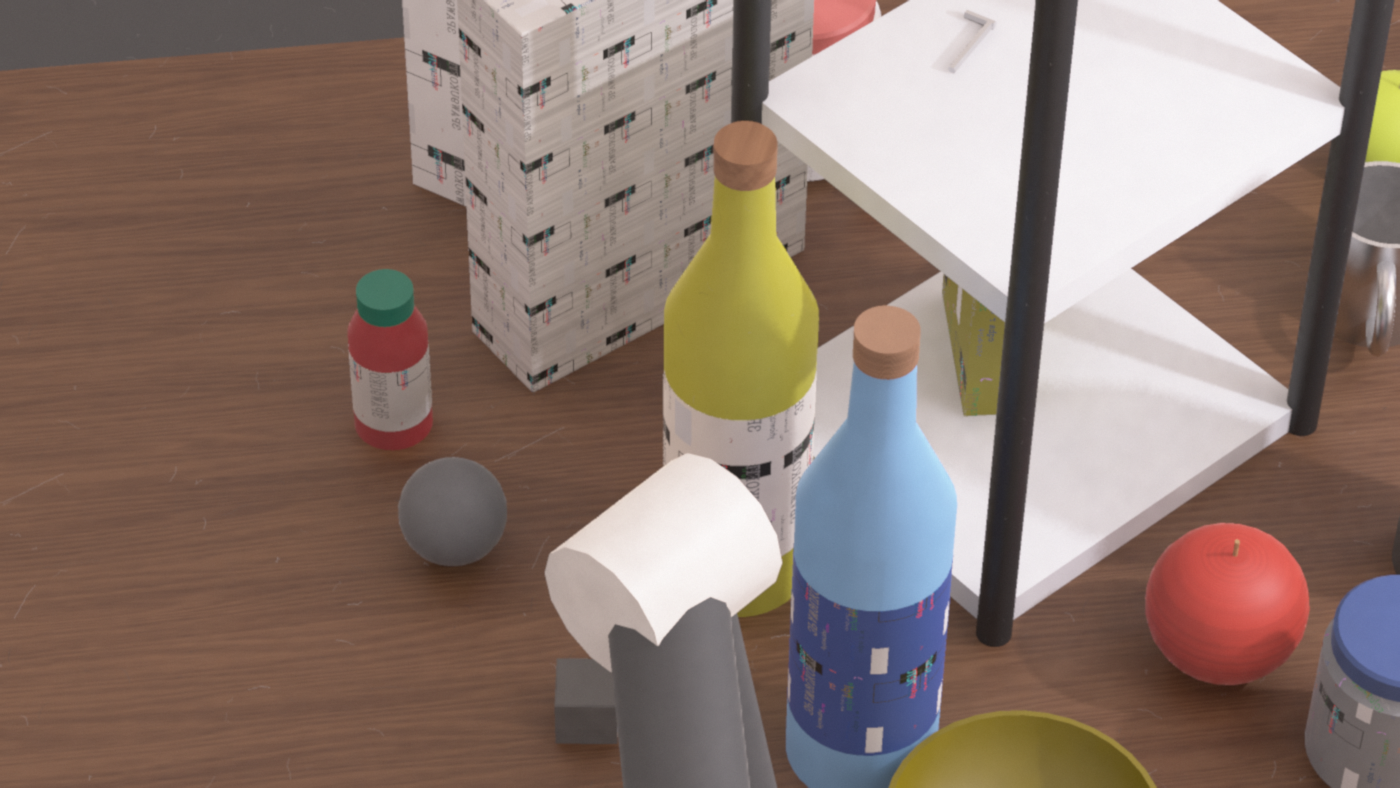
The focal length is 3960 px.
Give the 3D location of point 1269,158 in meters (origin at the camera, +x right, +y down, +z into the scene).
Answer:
(0.280, -0.116, 1.949)

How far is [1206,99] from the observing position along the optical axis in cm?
197.5

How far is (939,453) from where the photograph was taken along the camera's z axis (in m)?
2.11

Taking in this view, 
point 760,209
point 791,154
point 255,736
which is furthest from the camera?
point 791,154

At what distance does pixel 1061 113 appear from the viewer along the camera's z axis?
5.809 feet

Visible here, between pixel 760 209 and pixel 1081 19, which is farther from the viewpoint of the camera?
pixel 1081 19

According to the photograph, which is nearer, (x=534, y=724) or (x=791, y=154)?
(x=534, y=724)

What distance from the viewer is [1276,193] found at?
7.455 feet

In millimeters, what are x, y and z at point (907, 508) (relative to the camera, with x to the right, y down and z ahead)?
(96, 53, 1826)

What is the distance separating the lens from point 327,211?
2.25 metres

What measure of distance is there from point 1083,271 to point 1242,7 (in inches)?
21.27

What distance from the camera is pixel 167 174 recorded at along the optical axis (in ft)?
7.46

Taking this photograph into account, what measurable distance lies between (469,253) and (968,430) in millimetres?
286

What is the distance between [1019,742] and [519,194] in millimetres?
385

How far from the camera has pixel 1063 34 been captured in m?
1.73

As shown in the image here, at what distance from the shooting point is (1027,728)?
6.441 ft

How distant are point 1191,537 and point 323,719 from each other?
0.45 meters
